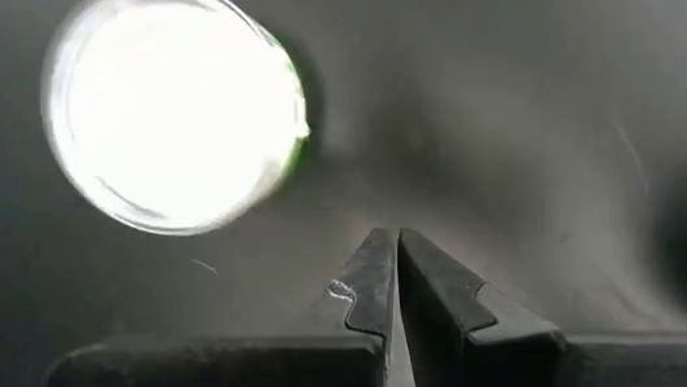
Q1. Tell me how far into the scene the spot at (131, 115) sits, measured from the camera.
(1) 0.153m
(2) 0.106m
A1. (1)

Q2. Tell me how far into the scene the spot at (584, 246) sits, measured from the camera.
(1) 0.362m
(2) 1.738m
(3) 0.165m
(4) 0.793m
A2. (3)

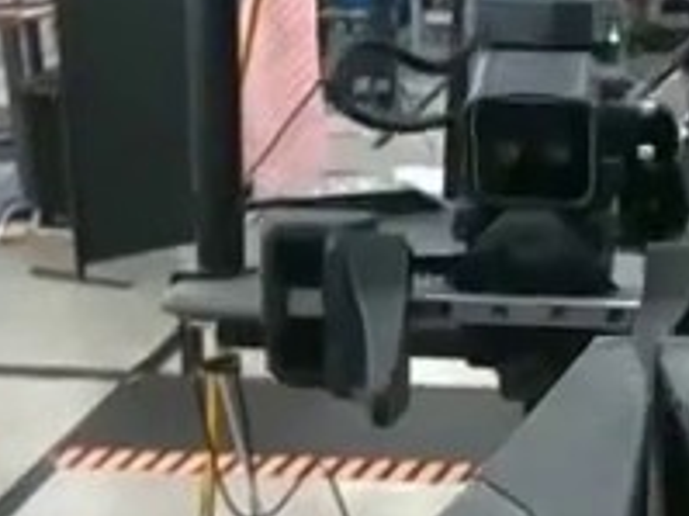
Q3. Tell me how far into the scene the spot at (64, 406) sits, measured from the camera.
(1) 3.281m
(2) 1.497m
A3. (1)

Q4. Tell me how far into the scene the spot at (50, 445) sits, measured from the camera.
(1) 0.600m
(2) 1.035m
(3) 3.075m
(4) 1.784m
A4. (3)

